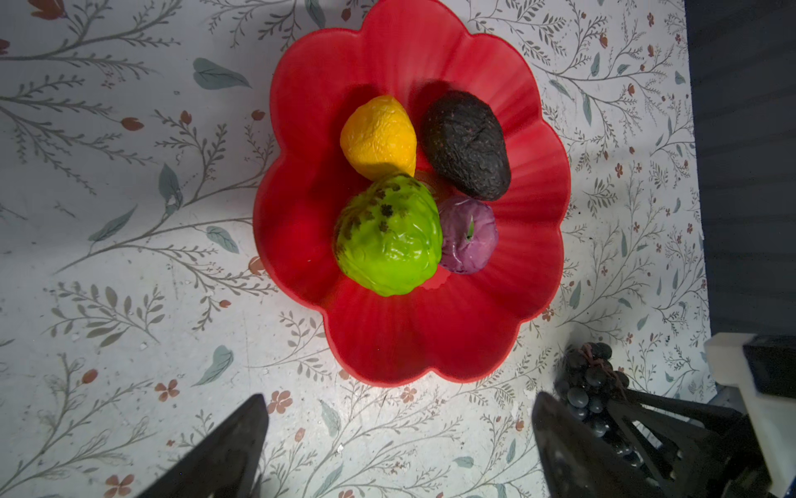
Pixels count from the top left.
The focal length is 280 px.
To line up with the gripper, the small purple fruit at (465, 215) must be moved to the left in this image.
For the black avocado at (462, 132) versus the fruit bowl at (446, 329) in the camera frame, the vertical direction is up.
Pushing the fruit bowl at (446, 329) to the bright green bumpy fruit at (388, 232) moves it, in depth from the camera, closer
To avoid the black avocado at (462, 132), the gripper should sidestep left.
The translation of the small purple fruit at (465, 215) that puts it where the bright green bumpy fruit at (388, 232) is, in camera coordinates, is 5.4cm left, 1.4cm down and 4.2cm back.
